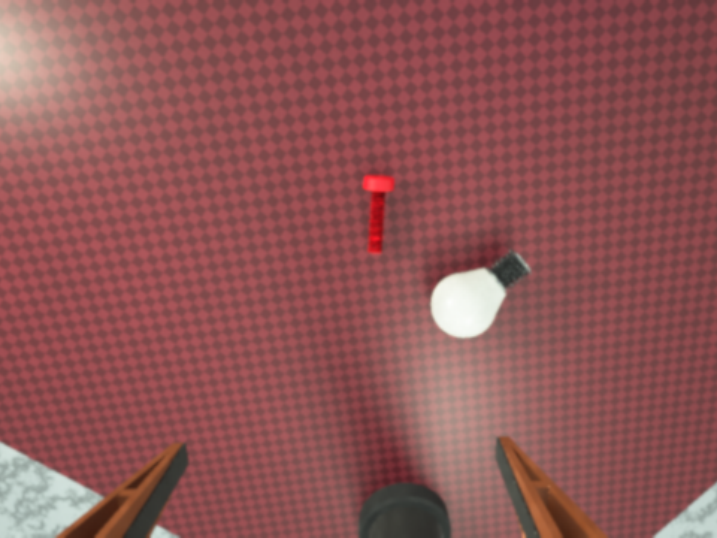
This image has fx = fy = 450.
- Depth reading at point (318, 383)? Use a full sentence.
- The camera depth at point (318, 383) is 40.1 cm.
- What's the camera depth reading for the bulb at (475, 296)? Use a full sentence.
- The distance from the camera to the bulb at (475, 296) comes out to 32.7 cm.
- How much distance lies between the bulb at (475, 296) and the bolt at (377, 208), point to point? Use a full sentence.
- A straight line from the bulb at (475, 296) to the bolt at (377, 208) would be 9.9 cm long.
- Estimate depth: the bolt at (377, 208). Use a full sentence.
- In camera coordinates, the bolt at (377, 208) has a depth of 33.9 cm.
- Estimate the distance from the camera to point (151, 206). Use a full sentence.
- Point (151, 206) appears at a camera distance of 35.8 cm.
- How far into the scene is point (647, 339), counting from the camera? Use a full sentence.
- Point (647, 339) has a depth from the camera of 38.5 cm.
